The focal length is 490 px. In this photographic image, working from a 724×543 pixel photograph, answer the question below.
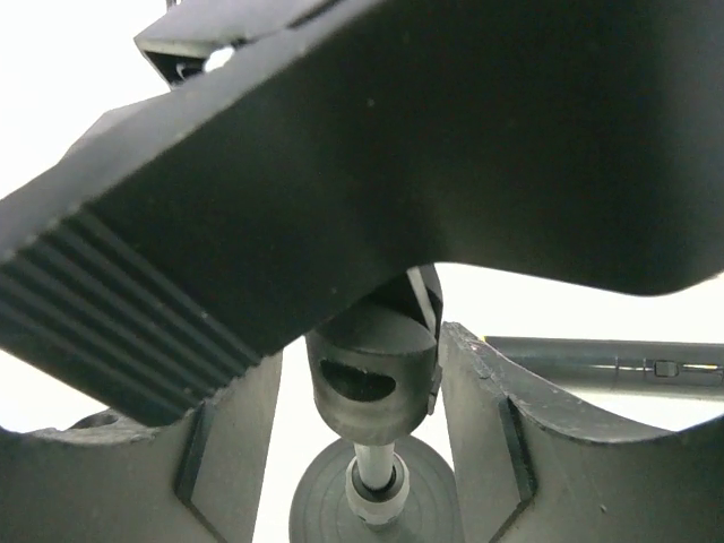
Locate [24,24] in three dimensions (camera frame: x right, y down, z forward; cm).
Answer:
(-37.8, -27.7, 54.8)

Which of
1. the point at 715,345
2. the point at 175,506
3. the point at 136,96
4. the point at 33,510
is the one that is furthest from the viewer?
the point at 136,96

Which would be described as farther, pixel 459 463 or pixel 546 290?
pixel 546 290

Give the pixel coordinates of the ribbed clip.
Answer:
[267, 191]

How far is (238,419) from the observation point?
9.8 cm

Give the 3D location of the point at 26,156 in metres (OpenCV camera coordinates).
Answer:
(-0.337, -0.115, 0.493)

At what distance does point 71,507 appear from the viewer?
0.049 metres

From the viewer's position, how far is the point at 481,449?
95 millimetres

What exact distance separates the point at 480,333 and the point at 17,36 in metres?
0.593

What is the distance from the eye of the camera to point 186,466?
71 millimetres

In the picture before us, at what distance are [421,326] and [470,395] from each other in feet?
0.064

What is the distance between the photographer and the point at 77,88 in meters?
0.548

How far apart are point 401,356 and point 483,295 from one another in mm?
290

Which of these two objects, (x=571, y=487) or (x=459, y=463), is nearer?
(x=571, y=487)

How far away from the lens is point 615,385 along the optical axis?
1.058 ft

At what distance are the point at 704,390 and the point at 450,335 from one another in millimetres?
277

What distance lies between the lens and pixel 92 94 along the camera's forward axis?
0.540 m

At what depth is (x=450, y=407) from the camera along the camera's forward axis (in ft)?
0.423
